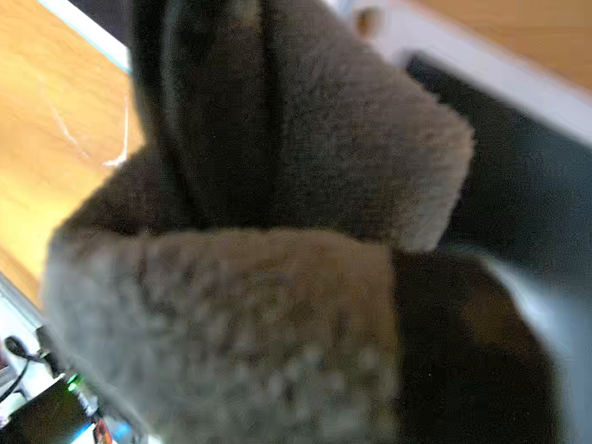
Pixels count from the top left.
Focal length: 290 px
lens-to-point at 584,335 distance: 89 mm
nearer of the point at 446,10 and the point at 318,408: The point at 318,408
the point at 17,138 depth from viewpoint: 234 mm
range the point at 584,335 to the point at 17,138: 369 mm
how much farther the point at 62,208 is than the point at 583,242: 155 mm
the point at 430,72 z-depth: 84 mm
